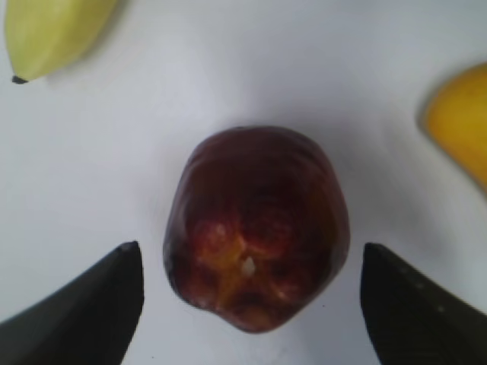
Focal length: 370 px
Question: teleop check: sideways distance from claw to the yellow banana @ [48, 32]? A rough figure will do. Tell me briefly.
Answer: Something like 8 cm left.

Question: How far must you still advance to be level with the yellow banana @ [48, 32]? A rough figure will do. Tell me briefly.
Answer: Approx. 5 cm.

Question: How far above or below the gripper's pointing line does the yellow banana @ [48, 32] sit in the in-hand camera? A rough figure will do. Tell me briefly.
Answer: Just 7 cm up.

